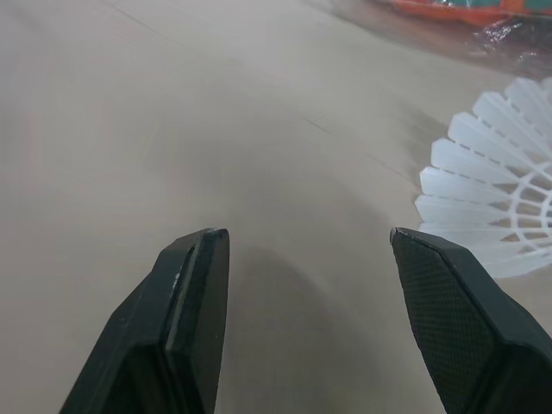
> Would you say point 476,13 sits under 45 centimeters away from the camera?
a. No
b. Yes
b
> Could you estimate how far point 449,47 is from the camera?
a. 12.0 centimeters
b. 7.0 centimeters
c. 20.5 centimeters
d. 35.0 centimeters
c
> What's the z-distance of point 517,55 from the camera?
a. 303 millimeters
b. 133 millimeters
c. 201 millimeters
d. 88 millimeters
c
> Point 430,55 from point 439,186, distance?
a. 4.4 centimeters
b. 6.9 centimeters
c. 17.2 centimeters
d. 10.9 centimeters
d
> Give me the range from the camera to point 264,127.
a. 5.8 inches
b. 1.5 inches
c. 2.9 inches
a
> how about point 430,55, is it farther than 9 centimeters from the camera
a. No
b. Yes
b
